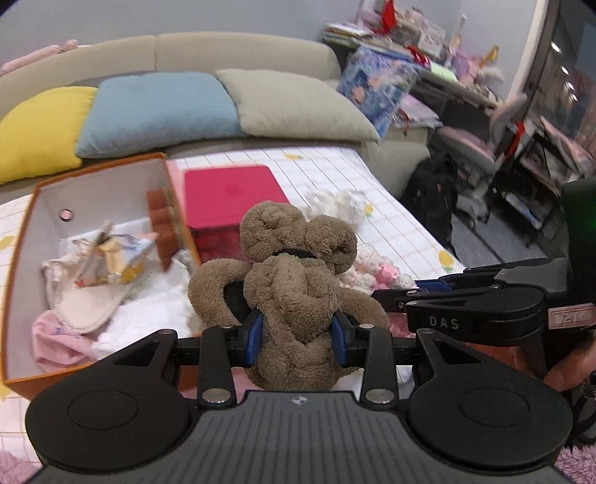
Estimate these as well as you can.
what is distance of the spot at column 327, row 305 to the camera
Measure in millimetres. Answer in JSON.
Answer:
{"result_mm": 136}
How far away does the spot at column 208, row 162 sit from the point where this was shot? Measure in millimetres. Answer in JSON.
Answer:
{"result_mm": 575}
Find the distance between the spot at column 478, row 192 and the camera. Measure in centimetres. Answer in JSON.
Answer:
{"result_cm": 150.7}
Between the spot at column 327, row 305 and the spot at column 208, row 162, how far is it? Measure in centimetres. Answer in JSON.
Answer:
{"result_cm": 53.8}
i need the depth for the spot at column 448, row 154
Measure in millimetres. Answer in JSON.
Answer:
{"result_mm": 1029}
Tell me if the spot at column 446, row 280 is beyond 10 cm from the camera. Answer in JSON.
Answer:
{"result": true}
